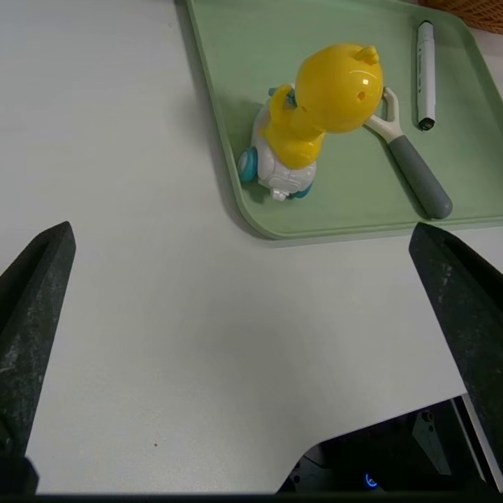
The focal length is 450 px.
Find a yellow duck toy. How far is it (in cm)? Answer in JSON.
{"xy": [332, 103], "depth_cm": 26.9}
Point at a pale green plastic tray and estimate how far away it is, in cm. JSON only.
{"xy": [257, 35], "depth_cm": 41.1}
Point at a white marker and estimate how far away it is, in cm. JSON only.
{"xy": [425, 30], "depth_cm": 50.4}
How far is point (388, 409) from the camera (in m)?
0.33
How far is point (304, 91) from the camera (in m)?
0.28
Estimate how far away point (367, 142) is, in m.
0.42
